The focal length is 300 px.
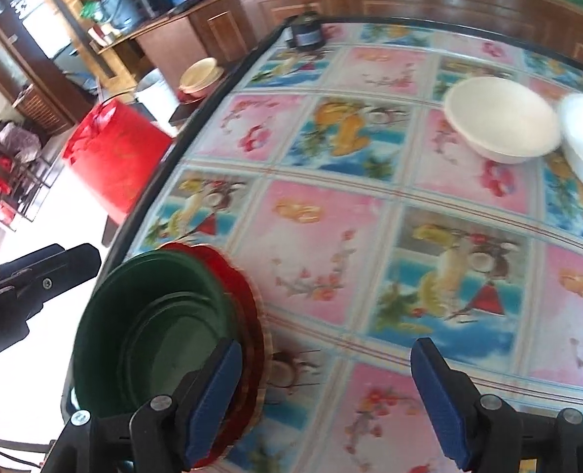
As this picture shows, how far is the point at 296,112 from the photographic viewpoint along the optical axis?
0.376 meters

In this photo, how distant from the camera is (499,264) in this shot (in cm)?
21.6

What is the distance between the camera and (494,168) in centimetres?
25.8

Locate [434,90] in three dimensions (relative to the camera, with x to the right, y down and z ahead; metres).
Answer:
(0.178, -0.195, 0.332)

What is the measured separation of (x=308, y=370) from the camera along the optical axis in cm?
22.7

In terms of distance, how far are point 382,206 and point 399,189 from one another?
0.084ft

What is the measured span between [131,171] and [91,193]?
117mm

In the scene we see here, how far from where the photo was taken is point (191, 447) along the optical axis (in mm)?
63

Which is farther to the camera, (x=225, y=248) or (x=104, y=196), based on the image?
(x=104, y=196)

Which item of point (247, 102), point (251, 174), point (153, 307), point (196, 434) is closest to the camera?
point (196, 434)

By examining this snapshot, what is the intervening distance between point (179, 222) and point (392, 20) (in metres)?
0.508

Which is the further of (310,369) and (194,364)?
(194,364)

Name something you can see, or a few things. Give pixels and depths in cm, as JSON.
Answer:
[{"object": "red plates", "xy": [245, 313], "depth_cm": 22.0}, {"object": "green plate", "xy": [152, 323], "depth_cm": 27.6}]

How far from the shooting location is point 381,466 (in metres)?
0.173

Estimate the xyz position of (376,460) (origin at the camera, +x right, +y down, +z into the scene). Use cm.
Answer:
(6.0, 16.9, 17.7)

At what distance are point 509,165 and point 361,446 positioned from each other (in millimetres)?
306

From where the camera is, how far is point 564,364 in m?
0.157

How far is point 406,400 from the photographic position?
19.4 cm
